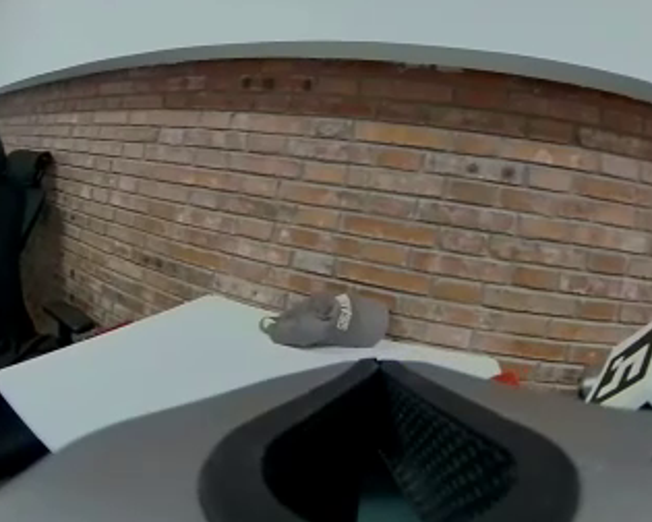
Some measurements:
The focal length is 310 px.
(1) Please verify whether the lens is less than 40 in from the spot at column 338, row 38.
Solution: Yep
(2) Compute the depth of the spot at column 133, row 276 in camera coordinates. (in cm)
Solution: 107.6 cm
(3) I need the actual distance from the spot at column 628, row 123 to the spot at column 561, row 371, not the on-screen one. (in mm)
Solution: 648 mm
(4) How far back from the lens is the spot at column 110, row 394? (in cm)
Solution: 45.7 cm
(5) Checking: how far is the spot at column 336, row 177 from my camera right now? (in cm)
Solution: 75.9 cm
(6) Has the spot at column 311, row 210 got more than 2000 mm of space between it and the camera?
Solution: Nope
